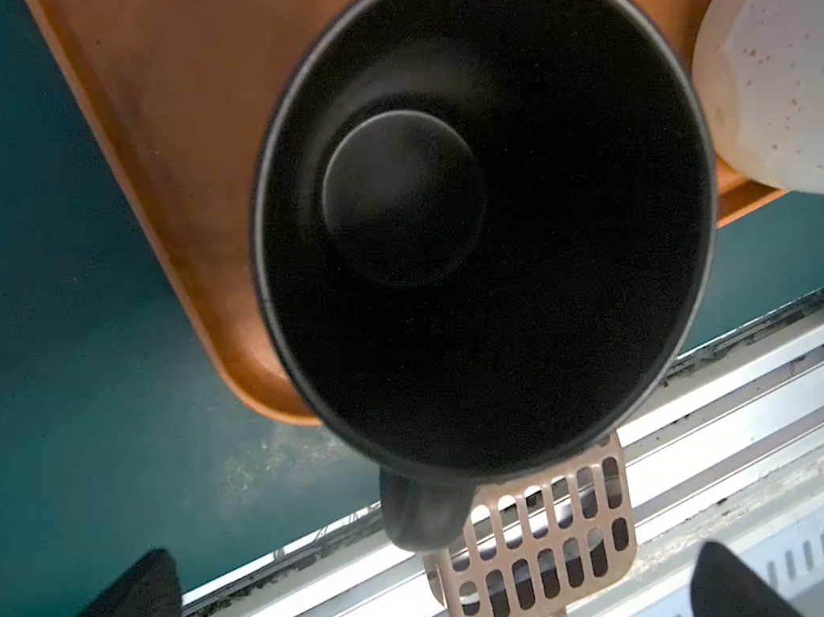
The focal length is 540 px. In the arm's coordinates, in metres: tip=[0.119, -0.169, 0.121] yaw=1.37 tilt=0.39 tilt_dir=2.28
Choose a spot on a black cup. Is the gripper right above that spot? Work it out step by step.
Black cup: at (482, 214)
Spot straight below the gripper: (418, 480)
Error right in the picture ≈ 0.042 m
Error up in the picture ≈ 0.040 m
Picture right, in the arm's axes = (cos(yaw), sin(yaw)) = (cos(1.37), sin(1.37)) = (0.199, 0.980)
Picture up, in the arm's axes = (-sin(yaw), cos(yaw)) = (-0.980, 0.199)
Move = error right × picture right + error up × picture up = 0.042 × (0.199, 0.980) + 0.040 × (-0.980, 0.199) = (-0.031, 0.049) m
Target = tip + move = (0.119, -0.169) + (-0.031, 0.049) = (0.088, -0.120) m
Distance to move = √((-0.031)² + 0.049²) = 0.058 m
Lined up (within 0.02 m)? 0.058 ≥ 0.02, so no
